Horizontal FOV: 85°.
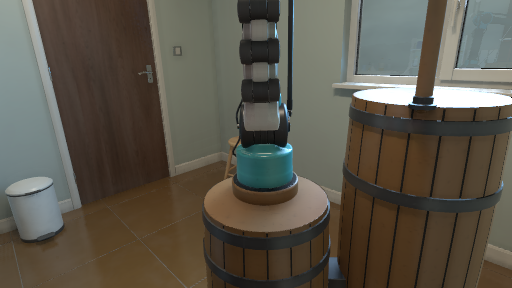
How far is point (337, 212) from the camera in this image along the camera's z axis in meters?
2.092

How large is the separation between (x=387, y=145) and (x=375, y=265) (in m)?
0.325

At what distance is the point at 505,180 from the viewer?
1443 mm

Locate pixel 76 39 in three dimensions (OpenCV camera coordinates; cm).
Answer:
(-130.8, -76.1, 204.6)

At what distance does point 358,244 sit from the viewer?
766 millimetres

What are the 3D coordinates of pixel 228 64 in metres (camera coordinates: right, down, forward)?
(-0.273, -0.788, 2.783)

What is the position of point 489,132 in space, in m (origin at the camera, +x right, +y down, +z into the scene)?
(0.475, -0.023, 0.571)

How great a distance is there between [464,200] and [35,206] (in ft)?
7.293

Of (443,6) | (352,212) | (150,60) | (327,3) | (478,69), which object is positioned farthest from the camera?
(150,60)

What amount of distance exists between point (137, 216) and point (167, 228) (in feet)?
1.061

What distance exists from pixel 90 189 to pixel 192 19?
175.9cm

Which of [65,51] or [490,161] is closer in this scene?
[490,161]

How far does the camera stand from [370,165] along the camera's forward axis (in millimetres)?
691

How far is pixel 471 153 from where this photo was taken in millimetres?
583

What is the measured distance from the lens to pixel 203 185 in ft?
8.523

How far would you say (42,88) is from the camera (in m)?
1.962

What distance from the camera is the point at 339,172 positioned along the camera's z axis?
2.148 metres

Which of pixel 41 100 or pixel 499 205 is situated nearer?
pixel 499 205

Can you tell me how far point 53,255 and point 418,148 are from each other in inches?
80.90

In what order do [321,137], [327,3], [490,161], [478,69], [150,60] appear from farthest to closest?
[150,60], [321,137], [327,3], [478,69], [490,161]

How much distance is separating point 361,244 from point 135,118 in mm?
2219

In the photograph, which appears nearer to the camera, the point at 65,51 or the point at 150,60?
the point at 65,51

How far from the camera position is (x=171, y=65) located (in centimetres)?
259.0
